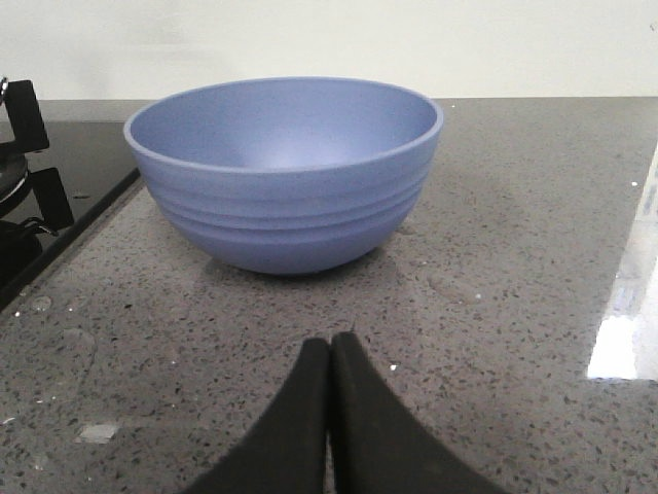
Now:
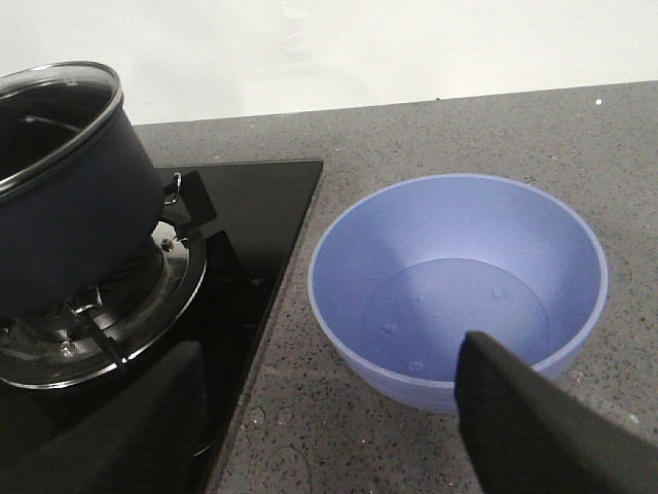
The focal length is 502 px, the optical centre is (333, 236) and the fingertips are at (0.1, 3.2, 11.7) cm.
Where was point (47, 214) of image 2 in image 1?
out of view
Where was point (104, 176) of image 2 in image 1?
out of view
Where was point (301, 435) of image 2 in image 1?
[95, 317]
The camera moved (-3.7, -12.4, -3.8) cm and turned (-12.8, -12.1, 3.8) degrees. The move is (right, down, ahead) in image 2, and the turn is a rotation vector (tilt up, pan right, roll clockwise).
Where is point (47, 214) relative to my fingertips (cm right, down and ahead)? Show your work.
In image 1: out of view, so can't triangulate
Depth ≈ 27.1 cm
Right of the camera ≈ -15.2 cm
Down from the camera ≈ -1.2 cm
From the fingertips = (right, down, depth) - fingertips = (-15.2, -1.2, 27.1) - (0.1, 3.2, 11.7) = (-15.3, -4.4, 15.4) cm
If I closed now, would that point be between the fingertips? no
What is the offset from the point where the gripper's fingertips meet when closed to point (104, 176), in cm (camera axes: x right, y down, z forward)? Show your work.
In image 1: out of view, so can't triangulate
Depth ≈ 29.5 cm
Right of the camera ≈ -13.3 cm
Down from the camera ≈ -3.5 cm
From the fingertips = (right, down, depth) - fingertips = (-13.3, -3.5, 29.5) - (0.1, 3.2, 11.7) = (-13.4, -6.7, 17.8) cm
If I closed now, would that point be between the fingertips? no
